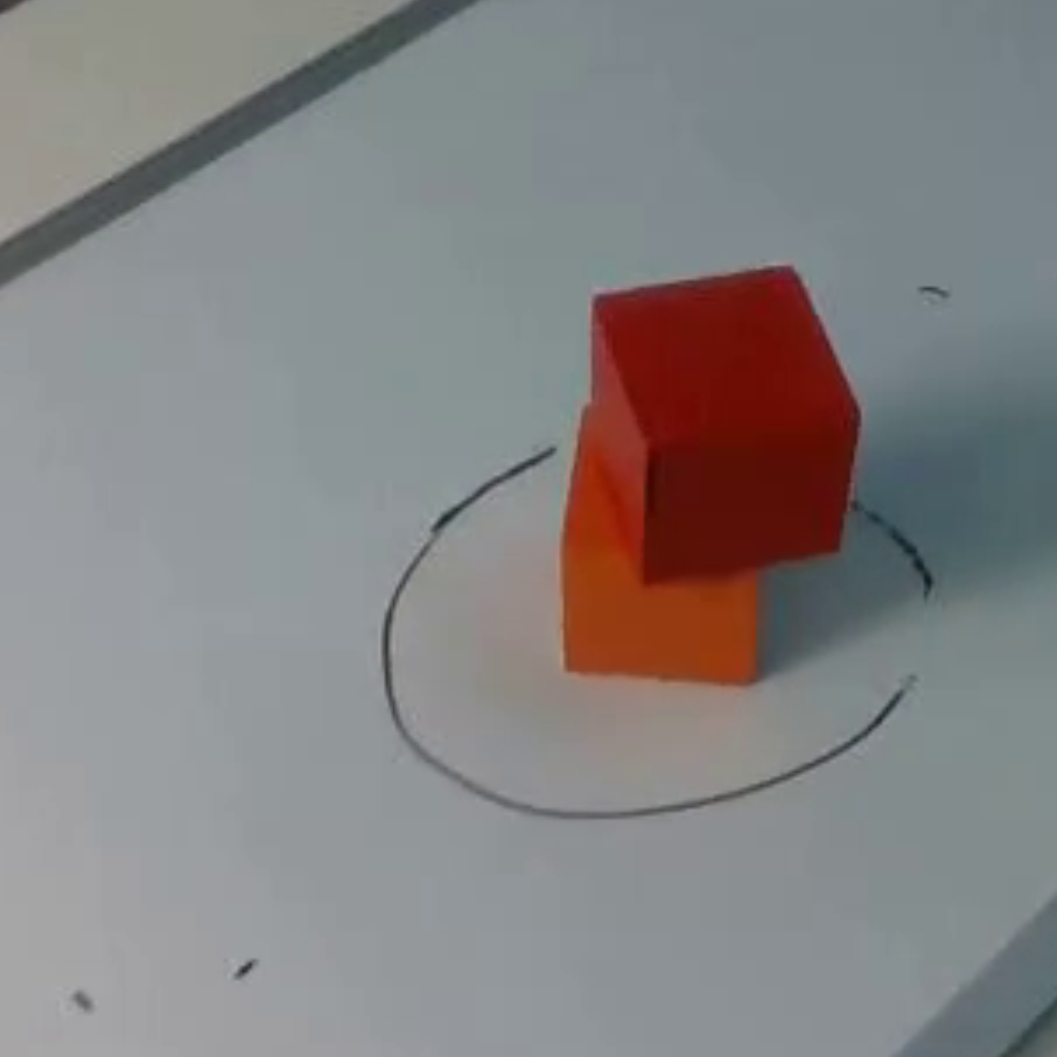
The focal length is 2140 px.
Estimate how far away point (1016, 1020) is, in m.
0.49
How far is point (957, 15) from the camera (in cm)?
73.1
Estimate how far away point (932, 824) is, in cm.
52.4
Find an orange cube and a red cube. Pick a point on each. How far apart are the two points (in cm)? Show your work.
Orange cube: at (670, 631), depth ≈ 53.3 cm
Red cube: at (722, 414), depth ≈ 47.0 cm
Difference across the image ≈ 4.7 cm
Depth difference = 53.3 − 47.0 = 6.3 cm
Distance = √(difference across the image² + depth difference²) = √(4.7² + 6.3²) = 7.9 cm
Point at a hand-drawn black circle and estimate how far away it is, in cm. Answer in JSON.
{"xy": [491, 792], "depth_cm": 52.7}
